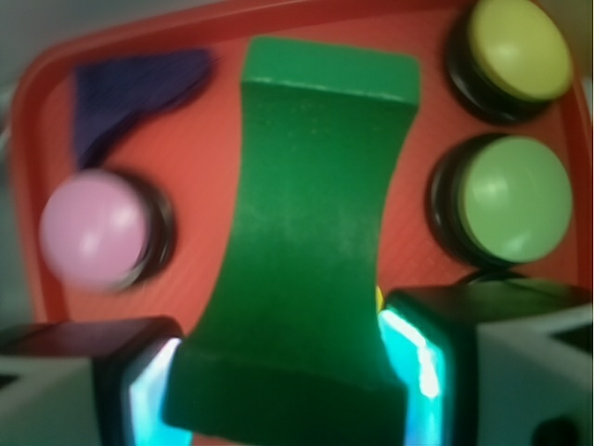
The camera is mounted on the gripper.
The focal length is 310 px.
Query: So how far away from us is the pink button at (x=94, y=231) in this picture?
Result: 18.3 centimetres
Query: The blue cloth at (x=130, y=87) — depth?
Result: 20.0 centimetres
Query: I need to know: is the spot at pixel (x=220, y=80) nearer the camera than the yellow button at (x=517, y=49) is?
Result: No
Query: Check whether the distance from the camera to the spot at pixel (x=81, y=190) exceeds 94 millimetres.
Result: Yes
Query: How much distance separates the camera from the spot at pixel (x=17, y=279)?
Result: 22.4 centimetres
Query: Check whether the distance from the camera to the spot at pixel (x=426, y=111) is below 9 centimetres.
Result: No
